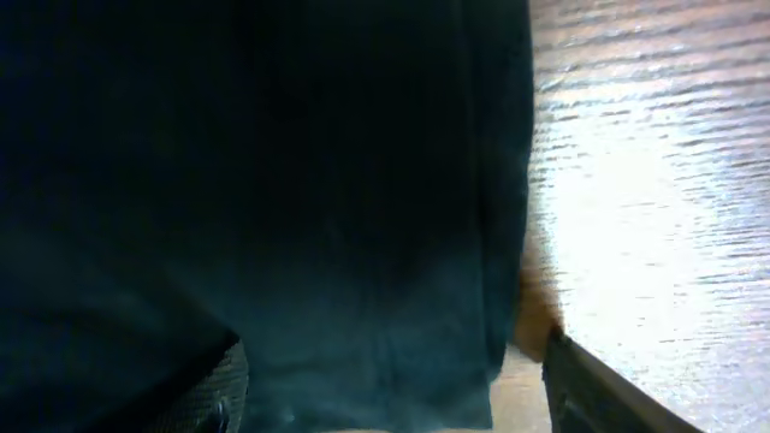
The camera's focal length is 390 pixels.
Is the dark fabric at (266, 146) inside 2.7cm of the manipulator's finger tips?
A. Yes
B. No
B
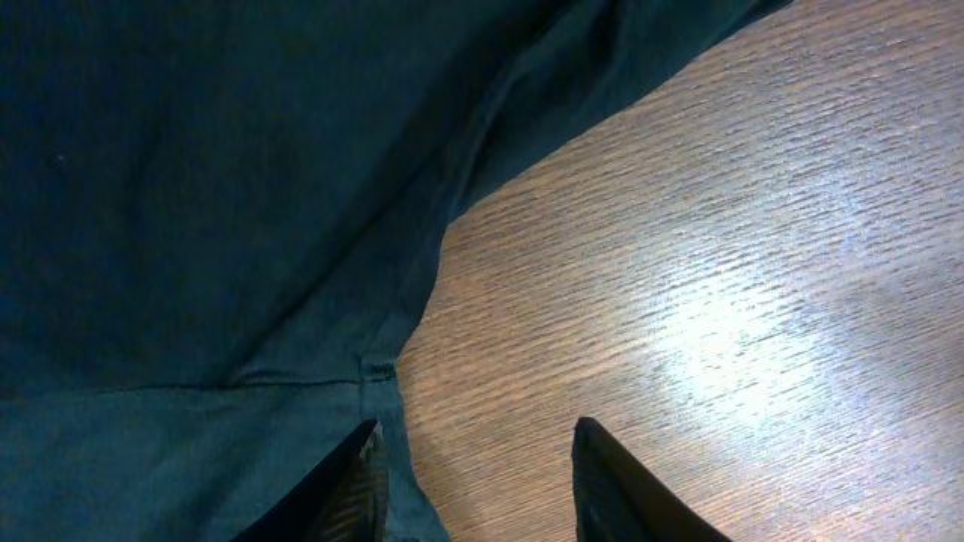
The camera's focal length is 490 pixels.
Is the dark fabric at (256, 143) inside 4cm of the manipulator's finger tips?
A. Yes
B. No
B
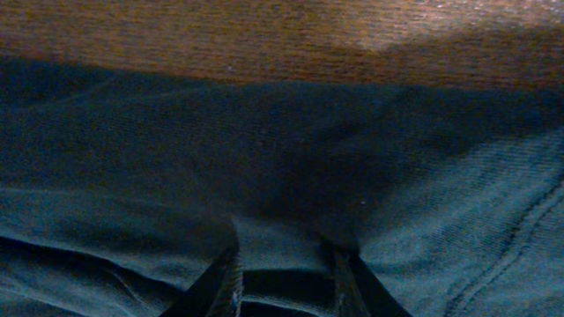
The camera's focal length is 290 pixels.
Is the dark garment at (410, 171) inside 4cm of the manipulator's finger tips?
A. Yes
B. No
B
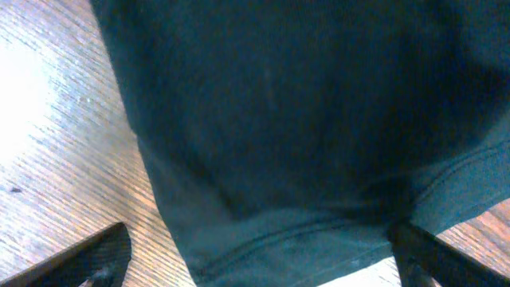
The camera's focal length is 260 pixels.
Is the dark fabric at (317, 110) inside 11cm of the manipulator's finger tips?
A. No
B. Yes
B
